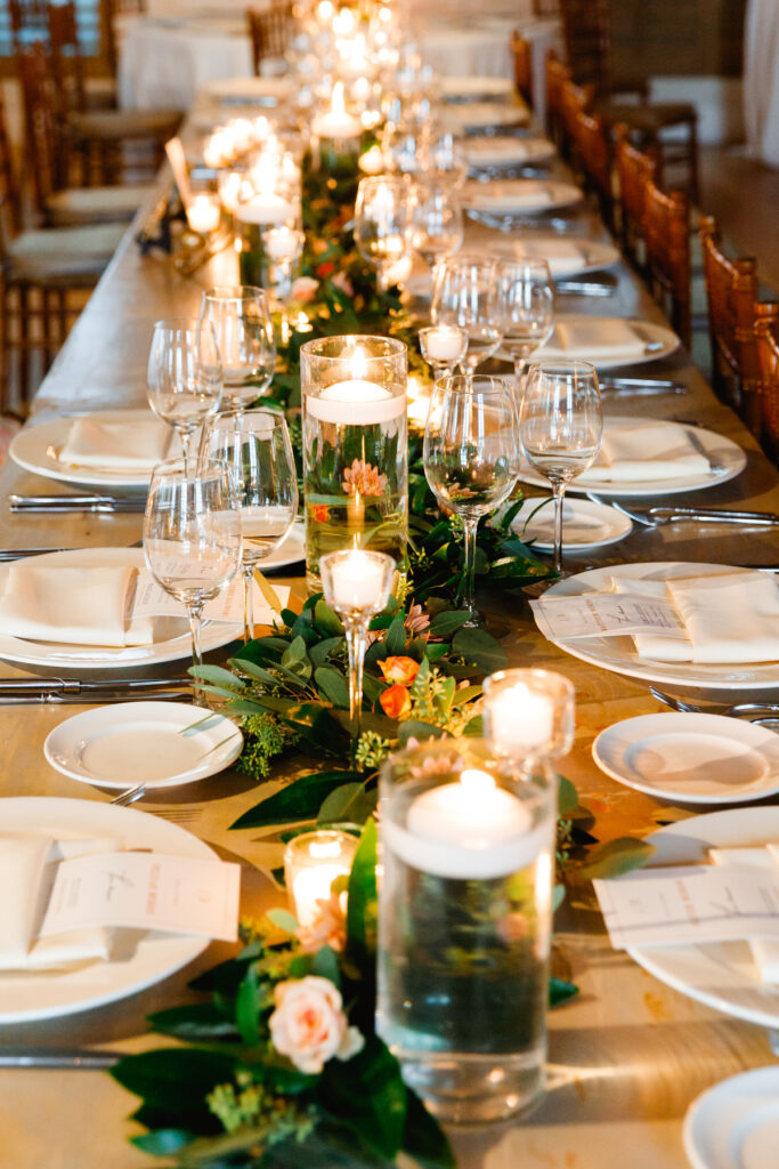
(1) Quick one: depth of the wine glass at <472, 456>? Tell me briefly.
Solution: The wine glass at <472, 456> sits about 1.80m away.
(2) What's the distance between the candle on tall stand at <356, 610> and the white dinner plate at <702, 441>? Tell me briefly.
Solution: Close to 0.85m.
(3) How far from the camera would you say the candle on tall stand at <356, 610> is? Tell me briefly.
Solution: About 1.55m from the camera.
(4) Range to the white dinner plate at <702, 441>? Tell me briefly.
Solution: Somewhere near 2.29m.
(5) Determine whether pixel <380, 280> is positioned farther from the camera than the folded white napkin at <646, 454>.
Solution: Yes
(6) Camera-to-wooden chiavari chair at <732, 325> range? Tell me briefly.
Solution: Looks like 2.77m.
(7) Find the depth of pixel <13, 656>. Tell me briefly.
Solution: Around 1.79m.
